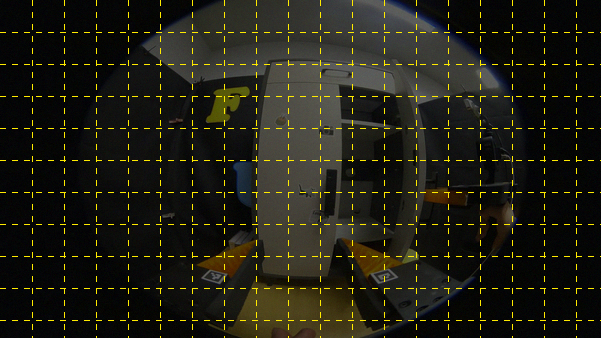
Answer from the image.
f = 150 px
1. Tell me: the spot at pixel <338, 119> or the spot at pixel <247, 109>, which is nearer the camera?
The spot at pixel <338, 119>
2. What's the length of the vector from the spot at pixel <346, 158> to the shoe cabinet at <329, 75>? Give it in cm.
Approx. 46.3 cm
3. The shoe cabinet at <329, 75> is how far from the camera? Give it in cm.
Approx. 44.5 cm
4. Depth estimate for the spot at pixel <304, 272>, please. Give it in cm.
Approx. 46.1 cm
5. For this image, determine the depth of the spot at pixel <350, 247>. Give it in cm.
Approx. 12.5 cm
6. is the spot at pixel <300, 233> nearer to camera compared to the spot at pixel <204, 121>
Yes
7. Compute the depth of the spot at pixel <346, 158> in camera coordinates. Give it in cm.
Approx. 73.8 cm
